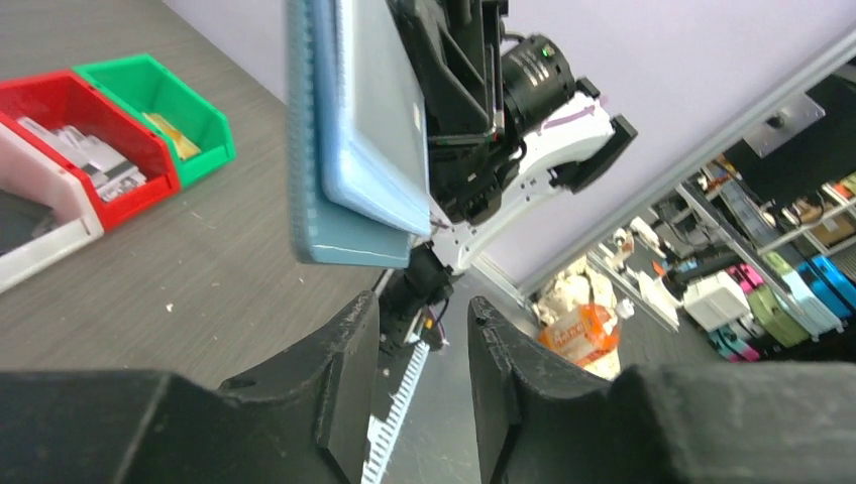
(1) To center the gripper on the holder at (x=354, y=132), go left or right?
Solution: Left
